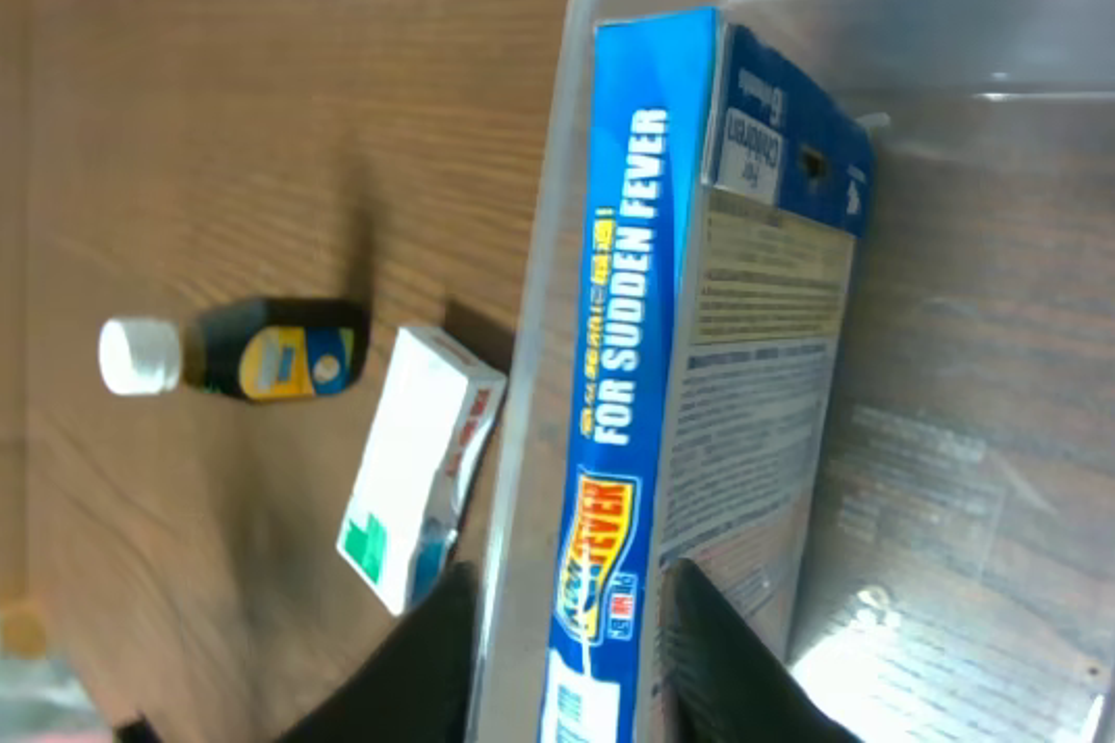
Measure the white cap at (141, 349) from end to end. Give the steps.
Actual size ≈ 3.0 cm
Edges: (141, 319), (141, 394)
Size in pixels = 394 - 319 = 75 px
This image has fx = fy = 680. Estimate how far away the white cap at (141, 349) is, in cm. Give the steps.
Distance from the camera = focal length * actual size / size in pixels = 680 * 3.0 / 75 = 27.2 cm
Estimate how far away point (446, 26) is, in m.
0.300
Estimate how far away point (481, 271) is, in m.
0.294
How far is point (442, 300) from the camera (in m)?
0.311
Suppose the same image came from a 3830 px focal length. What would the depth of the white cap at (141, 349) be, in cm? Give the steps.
Distance from the camera = focal length * actual size / size in pixels = 3830 * 3.0 / 75 = 153.2 cm
